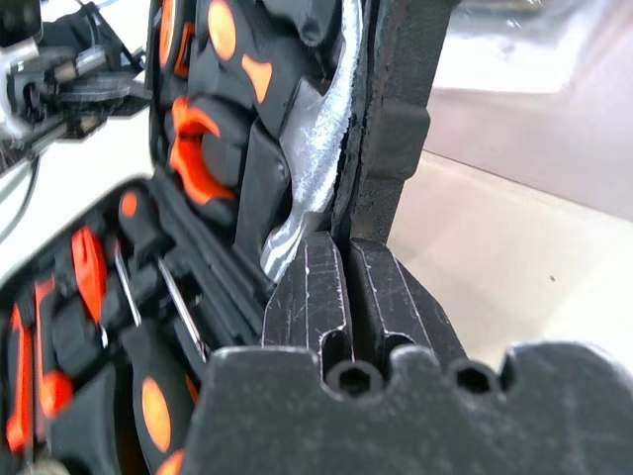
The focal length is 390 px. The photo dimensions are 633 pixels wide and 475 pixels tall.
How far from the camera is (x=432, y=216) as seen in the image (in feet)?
0.599

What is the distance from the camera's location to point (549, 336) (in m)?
0.130

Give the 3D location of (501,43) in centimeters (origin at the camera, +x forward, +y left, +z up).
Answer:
(24.3, -11.9, 12.0)

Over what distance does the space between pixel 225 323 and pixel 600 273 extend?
13.4 centimetres

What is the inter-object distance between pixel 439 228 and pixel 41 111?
0.270 m

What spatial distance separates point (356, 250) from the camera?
9.2cm

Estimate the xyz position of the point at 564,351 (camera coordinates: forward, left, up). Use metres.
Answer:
(0.051, -0.033, -0.016)

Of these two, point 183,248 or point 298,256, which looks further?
point 183,248

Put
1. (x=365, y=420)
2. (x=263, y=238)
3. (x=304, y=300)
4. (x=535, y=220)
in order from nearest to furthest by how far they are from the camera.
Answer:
(x=365, y=420)
(x=304, y=300)
(x=263, y=238)
(x=535, y=220)

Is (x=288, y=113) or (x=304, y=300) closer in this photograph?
(x=304, y=300)

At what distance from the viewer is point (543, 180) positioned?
0.558 ft

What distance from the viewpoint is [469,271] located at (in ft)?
0.515

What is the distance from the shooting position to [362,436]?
42mm

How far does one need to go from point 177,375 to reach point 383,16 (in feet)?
0.437

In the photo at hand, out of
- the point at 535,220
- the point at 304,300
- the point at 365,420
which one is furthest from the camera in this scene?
the point at 535,220

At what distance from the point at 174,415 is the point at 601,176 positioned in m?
0.189

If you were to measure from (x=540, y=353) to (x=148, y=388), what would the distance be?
133 millimetres

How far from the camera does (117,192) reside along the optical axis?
0.236 m

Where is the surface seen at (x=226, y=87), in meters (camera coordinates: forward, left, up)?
(0.155, 0.034, 0.058)

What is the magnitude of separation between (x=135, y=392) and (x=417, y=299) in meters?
0.120

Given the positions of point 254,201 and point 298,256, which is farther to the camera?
point 254,201

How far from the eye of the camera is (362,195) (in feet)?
0.307

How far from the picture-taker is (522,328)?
0.134 meters
